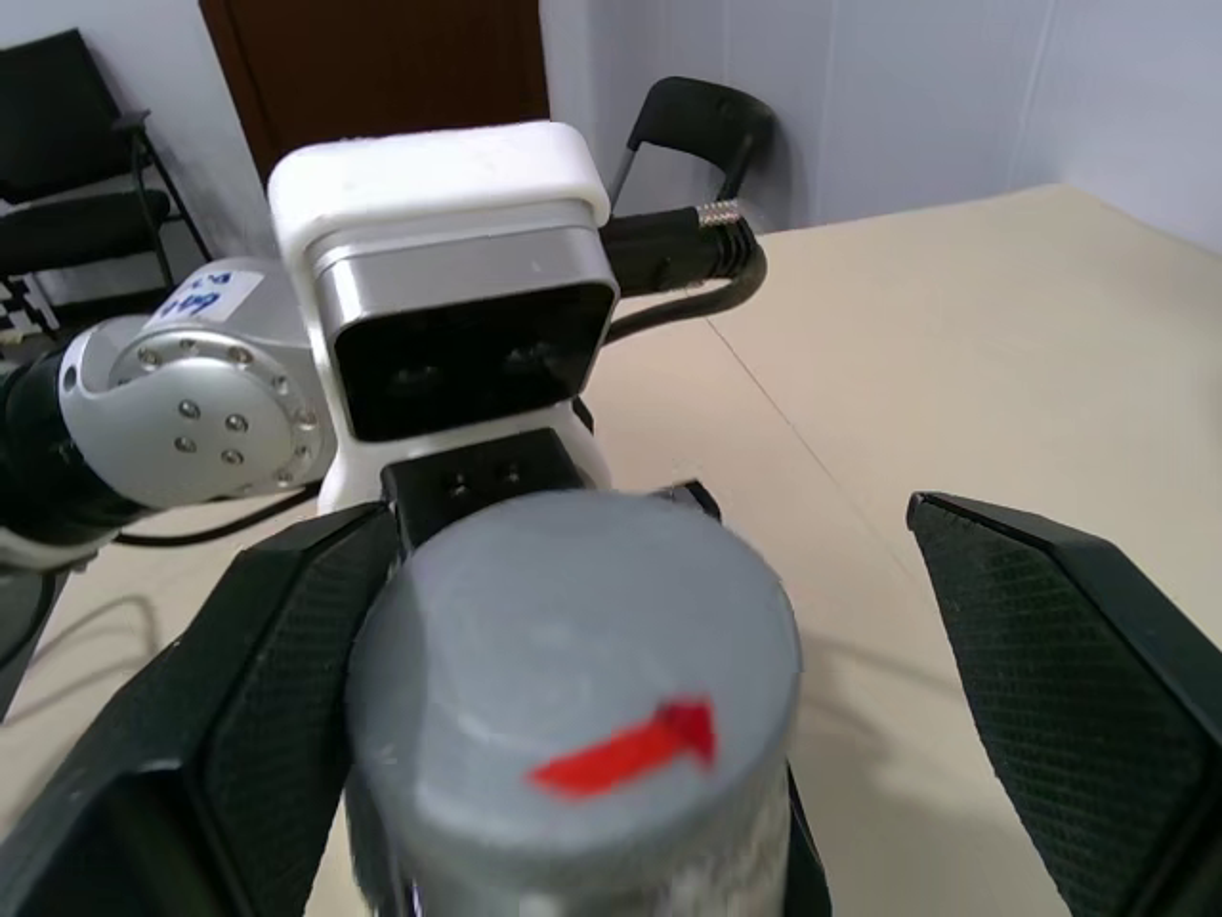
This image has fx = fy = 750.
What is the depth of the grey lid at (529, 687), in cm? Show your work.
True size: about 4.7 cm
Endpoints: (350, 687), (797, 687)
Apparent size = 797 - 350 = 447 px
Depth = focal length * true size / apparent size = 750 * 4.7 / 447 = 7.9 cm
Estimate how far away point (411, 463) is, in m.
0.128
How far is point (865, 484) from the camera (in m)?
0.385
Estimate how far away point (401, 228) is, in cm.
10.1
